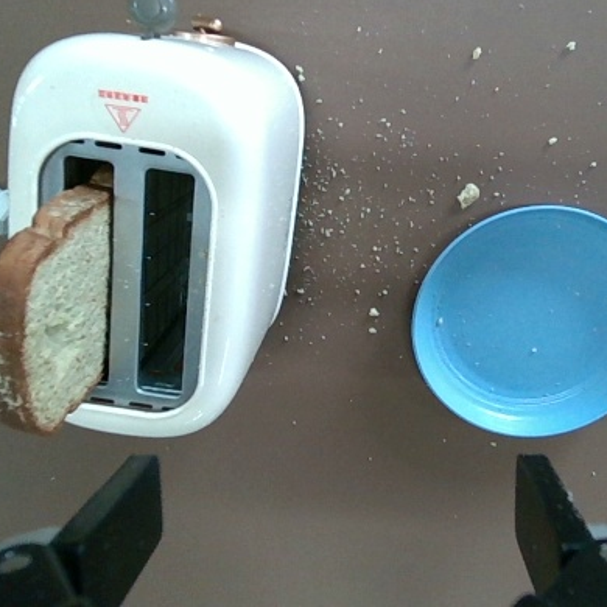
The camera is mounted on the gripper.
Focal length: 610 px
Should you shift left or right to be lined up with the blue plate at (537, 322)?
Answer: Right
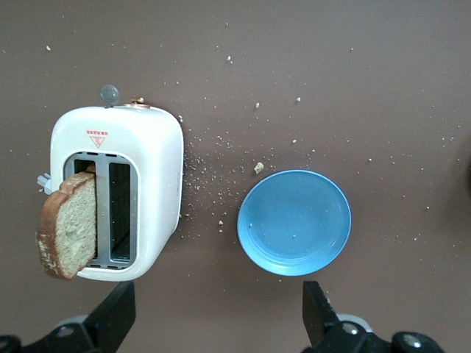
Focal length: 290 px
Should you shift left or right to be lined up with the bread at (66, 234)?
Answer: Left
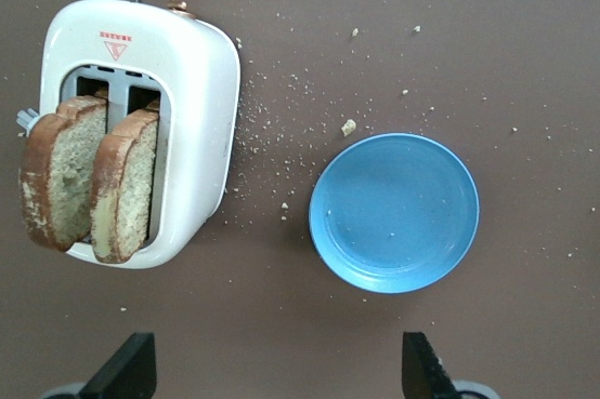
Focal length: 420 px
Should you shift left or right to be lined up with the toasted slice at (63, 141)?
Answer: Left
